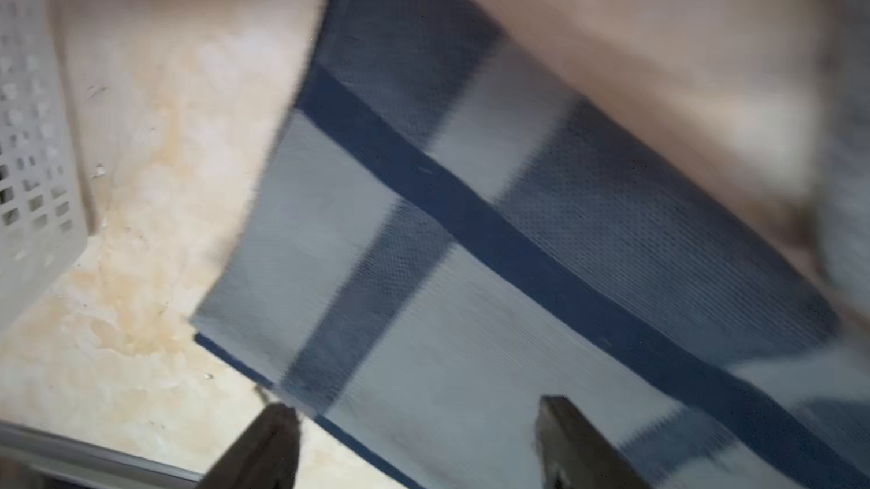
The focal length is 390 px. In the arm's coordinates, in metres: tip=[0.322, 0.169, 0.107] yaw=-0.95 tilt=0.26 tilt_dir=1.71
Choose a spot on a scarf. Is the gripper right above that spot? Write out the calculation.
Scarf: at (454, 258)
Going straight down, the gripper lands at: (453, 268)
Gap right in the picture ≈ 0.001 m
Gap up in the picture ≈ 0.004 m
Picture right, in the arm's axes = (cos(yaw), sin(yaw)) = (cos(-0.95), sin(-0.95)) = (0.582, -0.813)
Picture up, in the arm's axes = (-sin(yaw), cos(yaw)) = (0.813, 0.582)
Move = gap right × picture right + gap up × picture up = 0.001 × (0.582, -0.813) + 0.004 × (0.813, 0.582) = (0.004, 0.002) m
Target = tip + move = (0.322, 0.169) + (0.004, 0.002) = (0.326, 0.171) m
Length of the move = √(0.004² + 0.002²) = 0.004 m
Lined up (within 0.02 m)? 0.004 < 0.02, so yes
